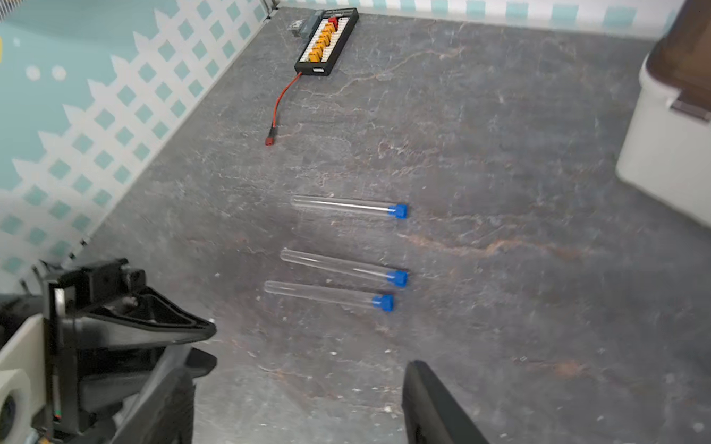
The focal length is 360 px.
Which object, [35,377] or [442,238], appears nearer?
[35,377]

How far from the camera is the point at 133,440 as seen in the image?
0.225 ft

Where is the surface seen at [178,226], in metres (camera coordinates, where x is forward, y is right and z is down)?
(0.549, -0.291, 0.007)

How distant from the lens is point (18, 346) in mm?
171

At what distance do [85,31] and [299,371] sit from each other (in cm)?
63.4

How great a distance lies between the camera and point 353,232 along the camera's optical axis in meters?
0.461

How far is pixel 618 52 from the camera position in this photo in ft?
1.573

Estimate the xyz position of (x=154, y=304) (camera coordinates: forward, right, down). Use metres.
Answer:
(0.236, -0.142, 0.054)

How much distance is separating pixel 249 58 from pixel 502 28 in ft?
1.535

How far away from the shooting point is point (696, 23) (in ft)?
0.889

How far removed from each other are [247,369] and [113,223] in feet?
1.309

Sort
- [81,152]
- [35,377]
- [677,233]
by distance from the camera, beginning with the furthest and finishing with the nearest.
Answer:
[81,152]
[677,233]
[35,377]

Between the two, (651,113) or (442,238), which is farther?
(442,238)

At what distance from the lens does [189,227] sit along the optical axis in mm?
541

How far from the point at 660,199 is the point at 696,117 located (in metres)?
0.132

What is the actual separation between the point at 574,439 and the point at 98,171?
0.793 m

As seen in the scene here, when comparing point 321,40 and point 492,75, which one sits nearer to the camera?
point 492,75

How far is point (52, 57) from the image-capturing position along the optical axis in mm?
511

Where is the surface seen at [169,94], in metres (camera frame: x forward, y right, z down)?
(0.705, -0.404, -0.260)

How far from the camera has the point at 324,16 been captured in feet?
2.172

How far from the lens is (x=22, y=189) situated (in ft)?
1.776

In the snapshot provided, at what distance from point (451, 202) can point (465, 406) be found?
0.649 ft

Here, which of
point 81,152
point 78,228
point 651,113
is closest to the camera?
point 651,113
